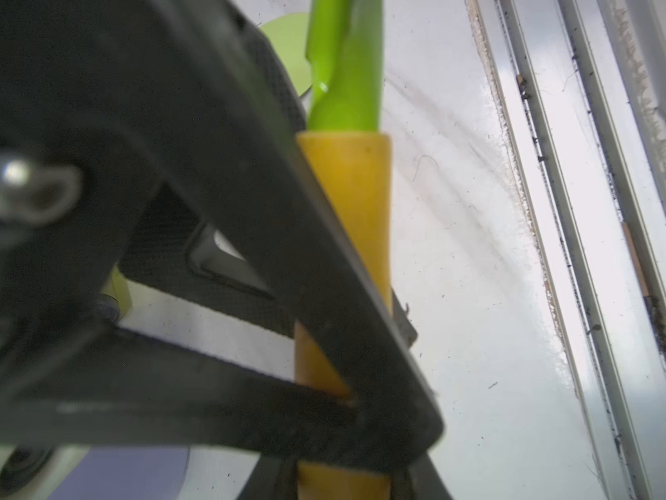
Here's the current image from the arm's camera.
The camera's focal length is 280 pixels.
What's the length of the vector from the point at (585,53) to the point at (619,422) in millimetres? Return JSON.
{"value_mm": 193}

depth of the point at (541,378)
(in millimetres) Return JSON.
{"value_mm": 161}

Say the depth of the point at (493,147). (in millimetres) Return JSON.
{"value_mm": 174}

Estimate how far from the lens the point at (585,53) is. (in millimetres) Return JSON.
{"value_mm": 163}

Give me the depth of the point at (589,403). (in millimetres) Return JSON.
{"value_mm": 155}

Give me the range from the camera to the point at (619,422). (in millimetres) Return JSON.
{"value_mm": 151}

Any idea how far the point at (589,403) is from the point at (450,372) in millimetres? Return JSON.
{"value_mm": 72}

